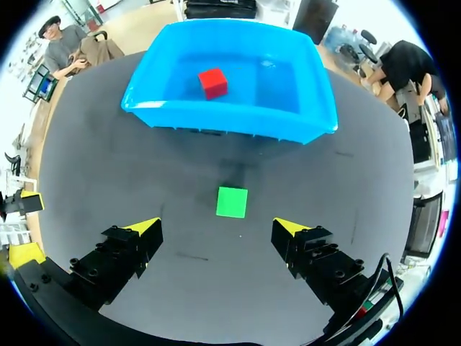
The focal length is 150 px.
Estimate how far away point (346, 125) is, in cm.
18.8
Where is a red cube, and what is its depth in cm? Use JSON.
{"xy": [212, 83], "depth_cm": 16.7}
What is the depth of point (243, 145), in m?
0.19
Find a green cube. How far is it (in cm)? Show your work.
Location: (232, 200)
Opposite edges: (216, 200), (246, 204)
Span in the image = sqrt((246 - 216)^2 + (204 - 200)^2) = 30 px
Actual span: about 3.1 cm
Distance = focal length * actual span / span in the image = 150 * 3.1 / 30 = 15.5 cm
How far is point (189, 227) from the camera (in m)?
0.18
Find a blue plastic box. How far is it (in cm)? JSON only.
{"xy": [230, 122], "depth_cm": 15.6}
